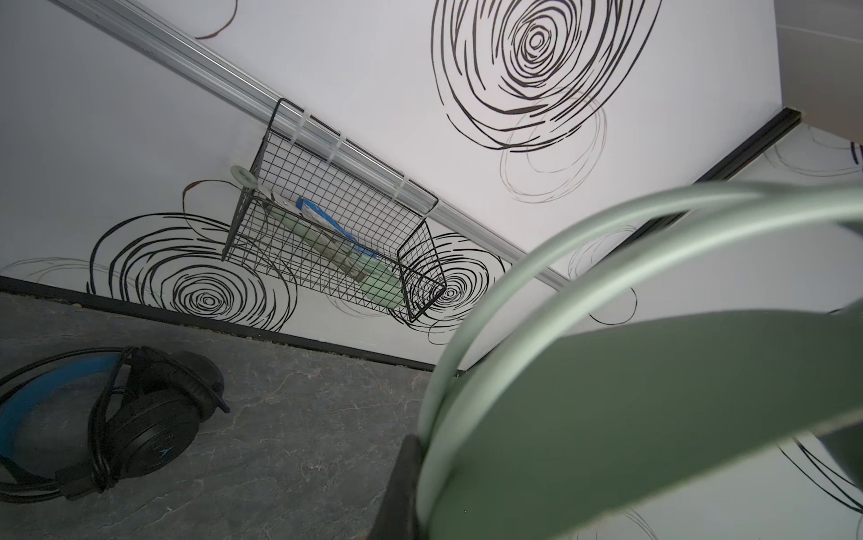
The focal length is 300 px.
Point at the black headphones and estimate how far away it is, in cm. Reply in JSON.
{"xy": [172, 390], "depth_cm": 39.7}
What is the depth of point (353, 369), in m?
0.718
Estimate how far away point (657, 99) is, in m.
0.514
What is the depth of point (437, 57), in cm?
40.2
